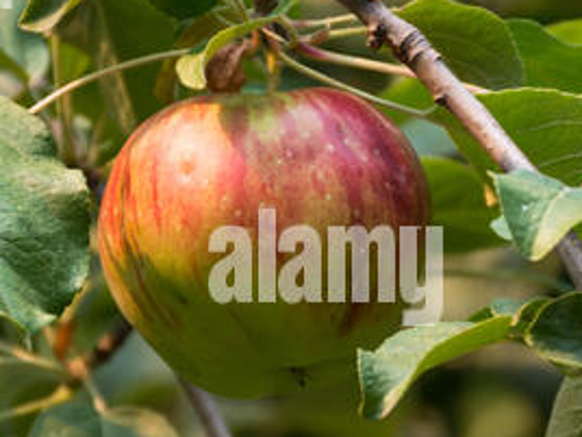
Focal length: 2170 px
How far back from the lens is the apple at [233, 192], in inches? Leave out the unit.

18.7

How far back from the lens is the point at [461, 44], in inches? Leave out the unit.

19.7

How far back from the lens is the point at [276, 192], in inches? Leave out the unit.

18.7

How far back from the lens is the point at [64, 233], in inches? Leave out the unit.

18.4

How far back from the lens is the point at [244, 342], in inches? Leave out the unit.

19.4

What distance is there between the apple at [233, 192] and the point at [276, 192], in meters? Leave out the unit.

0.009

